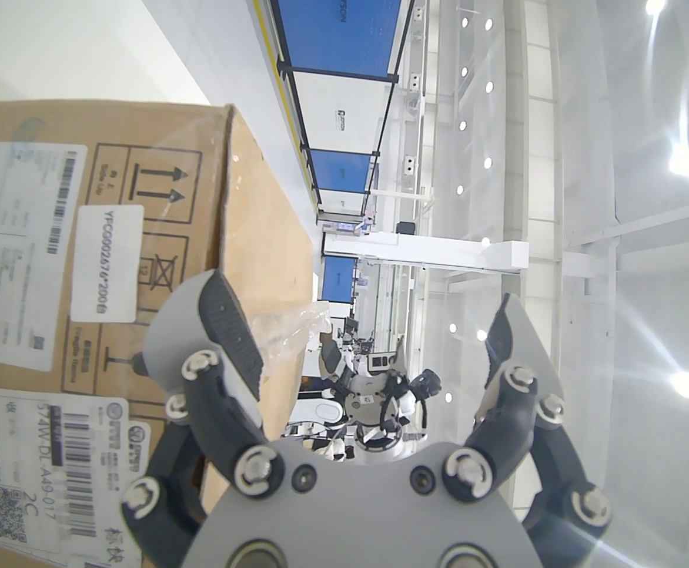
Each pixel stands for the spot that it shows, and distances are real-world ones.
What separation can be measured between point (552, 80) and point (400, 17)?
14.920 ft

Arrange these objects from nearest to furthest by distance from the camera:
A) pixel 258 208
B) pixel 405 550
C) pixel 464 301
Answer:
pixel 405 550
pixel 258 208
pixel 464 301

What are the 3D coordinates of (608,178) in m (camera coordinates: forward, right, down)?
(3.835, 4.033, -1.620)

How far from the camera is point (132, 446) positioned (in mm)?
118

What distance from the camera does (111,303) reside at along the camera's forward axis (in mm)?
120

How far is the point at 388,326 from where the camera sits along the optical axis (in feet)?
23.50

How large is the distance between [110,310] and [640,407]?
5.43m

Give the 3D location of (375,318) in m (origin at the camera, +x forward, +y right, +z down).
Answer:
(7.154, 0.801, 0.869)

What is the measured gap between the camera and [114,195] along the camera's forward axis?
4.81 inches

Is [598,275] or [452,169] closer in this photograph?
[598,275]

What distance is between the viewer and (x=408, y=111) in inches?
252.76

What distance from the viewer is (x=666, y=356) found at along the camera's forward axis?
3.02m

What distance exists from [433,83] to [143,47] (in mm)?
8164

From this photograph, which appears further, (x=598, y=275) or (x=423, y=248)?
(x=423, y=248)

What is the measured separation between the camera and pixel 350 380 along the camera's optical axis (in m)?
0.40

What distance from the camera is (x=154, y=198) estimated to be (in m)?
0.12

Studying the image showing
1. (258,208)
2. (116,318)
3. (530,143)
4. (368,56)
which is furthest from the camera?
(530,143)

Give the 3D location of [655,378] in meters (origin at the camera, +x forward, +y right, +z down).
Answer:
(3.116, 4.031, 1.246)

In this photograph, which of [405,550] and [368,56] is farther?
[368,56]

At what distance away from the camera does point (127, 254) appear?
121mm

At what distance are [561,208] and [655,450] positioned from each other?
3890 mm

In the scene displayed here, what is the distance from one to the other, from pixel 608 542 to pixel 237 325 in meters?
6.40

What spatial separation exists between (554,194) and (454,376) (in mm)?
4337
